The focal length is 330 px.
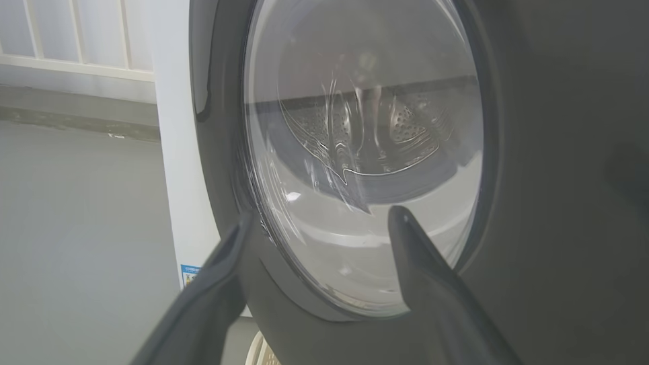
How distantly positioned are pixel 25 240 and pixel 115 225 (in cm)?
18.2

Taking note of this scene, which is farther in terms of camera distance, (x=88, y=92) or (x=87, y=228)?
(x=88, y=92)

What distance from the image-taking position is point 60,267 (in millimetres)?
704

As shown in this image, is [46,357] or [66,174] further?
[66,174]

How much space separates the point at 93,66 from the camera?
1.085m

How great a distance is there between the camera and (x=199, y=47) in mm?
359

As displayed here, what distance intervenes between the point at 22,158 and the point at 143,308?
2.587 feet

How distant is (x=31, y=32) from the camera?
1028 mm

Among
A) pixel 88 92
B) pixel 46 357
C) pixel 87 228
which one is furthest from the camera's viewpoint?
pixel 88 92

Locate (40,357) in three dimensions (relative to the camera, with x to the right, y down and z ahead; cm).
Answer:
(-45.9, 28.3, 54.3)

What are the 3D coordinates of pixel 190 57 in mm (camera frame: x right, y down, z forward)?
(-156, -145, 379)

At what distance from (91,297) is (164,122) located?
43.7 cm

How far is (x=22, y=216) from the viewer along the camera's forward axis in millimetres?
818

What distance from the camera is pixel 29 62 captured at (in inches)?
42.86

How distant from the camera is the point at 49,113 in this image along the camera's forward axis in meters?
1.124

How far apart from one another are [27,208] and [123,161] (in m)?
0.298

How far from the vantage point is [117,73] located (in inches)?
42.97
